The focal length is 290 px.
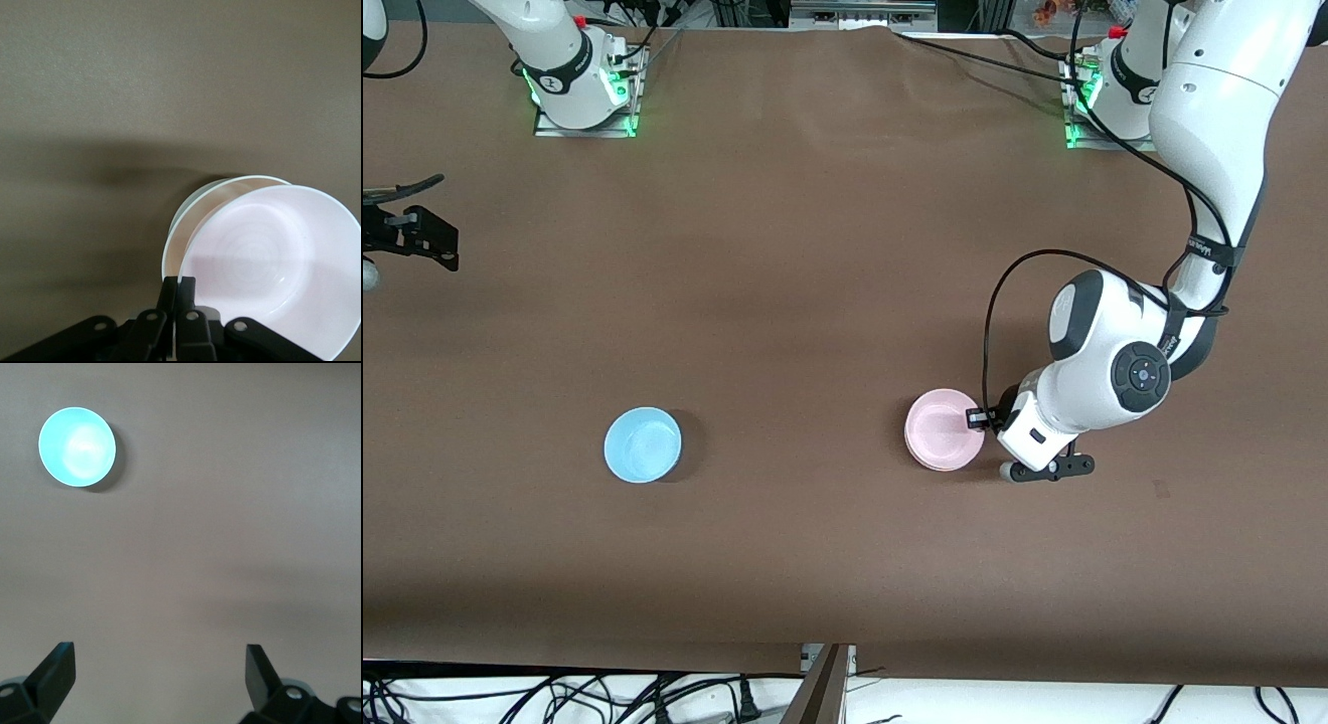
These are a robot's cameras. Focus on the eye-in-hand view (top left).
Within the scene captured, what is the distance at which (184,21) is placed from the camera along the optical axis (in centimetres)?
19.5

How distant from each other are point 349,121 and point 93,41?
0.688ft

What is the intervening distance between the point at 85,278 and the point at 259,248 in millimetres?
131

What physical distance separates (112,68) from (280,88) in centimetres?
12.4

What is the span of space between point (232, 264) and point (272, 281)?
32mm

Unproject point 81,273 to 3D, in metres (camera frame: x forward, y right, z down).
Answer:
(0.220, -0.073, 0.070)

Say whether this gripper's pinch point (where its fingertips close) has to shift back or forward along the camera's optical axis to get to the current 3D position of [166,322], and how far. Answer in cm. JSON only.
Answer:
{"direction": "back", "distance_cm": 4.7}

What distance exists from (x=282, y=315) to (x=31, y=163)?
0.646 ft

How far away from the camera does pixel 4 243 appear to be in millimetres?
203

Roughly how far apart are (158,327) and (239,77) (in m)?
0.173

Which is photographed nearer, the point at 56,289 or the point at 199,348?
the point at 199,348

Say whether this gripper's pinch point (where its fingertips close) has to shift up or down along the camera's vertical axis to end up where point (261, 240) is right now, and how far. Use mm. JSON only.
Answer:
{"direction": "up", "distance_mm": 22}

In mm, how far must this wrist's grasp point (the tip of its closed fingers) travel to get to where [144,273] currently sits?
73

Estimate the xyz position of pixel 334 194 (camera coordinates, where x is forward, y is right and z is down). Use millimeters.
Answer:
(252, 138, 12)

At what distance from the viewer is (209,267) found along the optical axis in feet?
0.657

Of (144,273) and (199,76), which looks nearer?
(199,76)

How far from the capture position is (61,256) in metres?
0.214

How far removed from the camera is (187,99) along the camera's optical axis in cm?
20.7

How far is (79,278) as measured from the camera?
0.221 metres

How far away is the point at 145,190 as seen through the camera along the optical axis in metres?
0.217

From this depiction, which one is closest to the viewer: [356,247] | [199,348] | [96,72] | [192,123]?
[199,348]

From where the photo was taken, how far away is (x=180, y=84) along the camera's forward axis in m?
0.204

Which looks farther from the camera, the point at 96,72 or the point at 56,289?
the point at 56,289

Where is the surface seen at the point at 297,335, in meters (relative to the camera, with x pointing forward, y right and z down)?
(0.180, 0.075, 0.100)

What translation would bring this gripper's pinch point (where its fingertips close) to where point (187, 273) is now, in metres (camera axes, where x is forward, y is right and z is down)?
(0.031, 0.006, -0.001)

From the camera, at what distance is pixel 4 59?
0.179 meters

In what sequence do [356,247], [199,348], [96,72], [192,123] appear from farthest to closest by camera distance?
1. [192,123]
2. [96,72]
3. [356,247]
4. [199,348]
